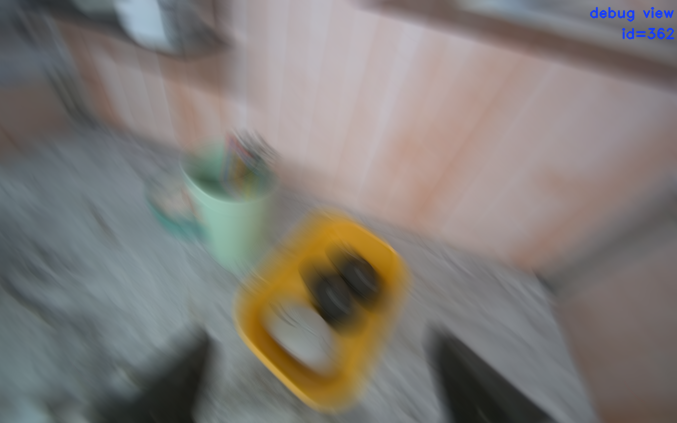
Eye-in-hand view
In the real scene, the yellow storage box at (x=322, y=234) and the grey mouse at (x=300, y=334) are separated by 171 mm, point to point.
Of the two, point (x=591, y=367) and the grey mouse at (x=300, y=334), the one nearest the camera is the grey mouse at (x=300, y=334).
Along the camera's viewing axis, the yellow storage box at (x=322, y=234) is 435 mm out.
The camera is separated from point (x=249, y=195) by 300 mm.
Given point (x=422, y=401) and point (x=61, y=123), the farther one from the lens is point (x=61, y=123).
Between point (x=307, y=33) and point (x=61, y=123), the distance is 660 mm.
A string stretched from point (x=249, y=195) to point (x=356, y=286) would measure 211 mm.
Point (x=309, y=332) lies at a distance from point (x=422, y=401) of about 180 mm.
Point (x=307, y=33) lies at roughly 373 mm from the camera.
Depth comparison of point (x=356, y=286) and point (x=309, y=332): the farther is point (x=356, y=286).
